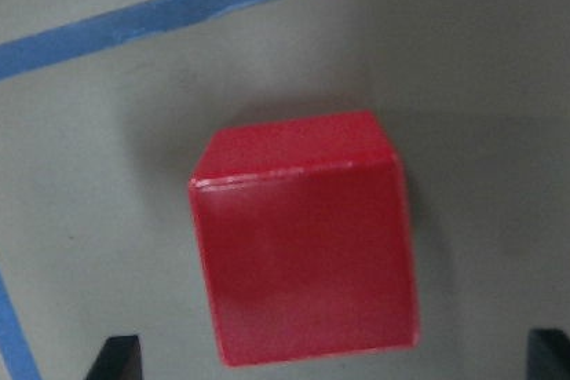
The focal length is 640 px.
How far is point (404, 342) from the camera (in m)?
0.15
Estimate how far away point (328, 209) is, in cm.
14.7
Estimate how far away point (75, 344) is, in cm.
21.1
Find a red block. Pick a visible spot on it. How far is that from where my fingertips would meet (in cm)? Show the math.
Where the fingertips would meet: at (329, 347), depth ≈ 16.0 cm
Red block: at (299, 205), depth ≈ 14.7 cm
Ahead = object depth - fingertip depth = 14.7 - 16.0 = -1.3 cm
Right of the fingertips ≈ -0.8 cm
Down from the fingertips ≈ -3.7 cm
Straight-line distance = sqrt(ahead^2 + right^2 + down^2) = sqrt((-1.3)^2 + (-0.8)^2 + (-3.7)^2) = 4.0 cm
